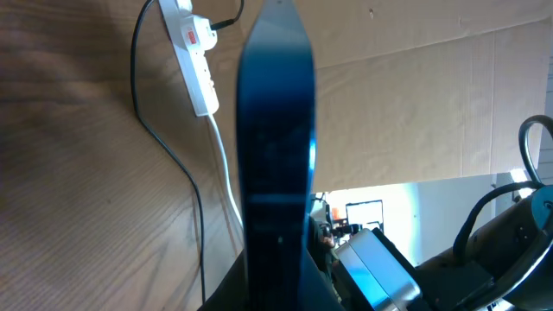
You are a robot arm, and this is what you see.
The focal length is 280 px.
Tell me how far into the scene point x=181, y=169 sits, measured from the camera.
about 40.5 centimetres
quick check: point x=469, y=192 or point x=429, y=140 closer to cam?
point x=429, y=140
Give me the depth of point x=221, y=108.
about 58.5 centimetres
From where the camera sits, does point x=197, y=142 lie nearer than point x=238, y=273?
no
